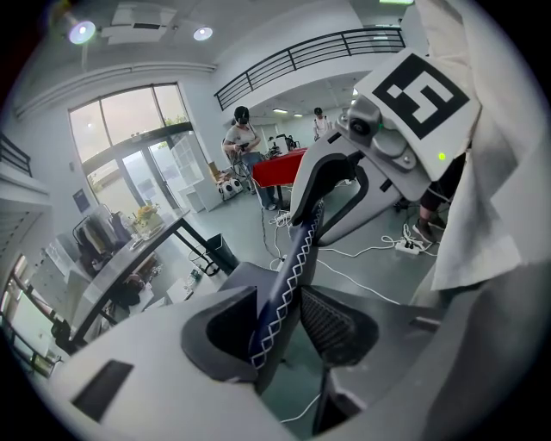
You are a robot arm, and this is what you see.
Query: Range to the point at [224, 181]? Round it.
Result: About 149 in.
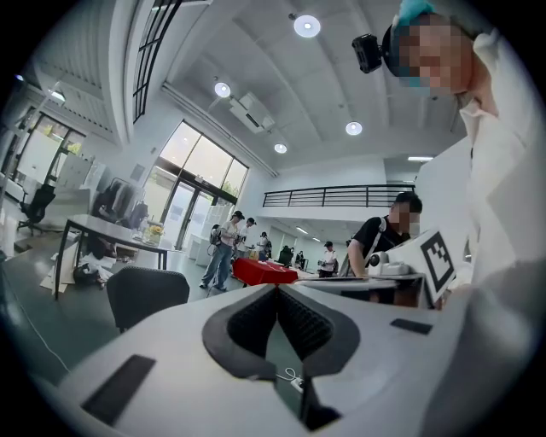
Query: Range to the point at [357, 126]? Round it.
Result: About 123 in.
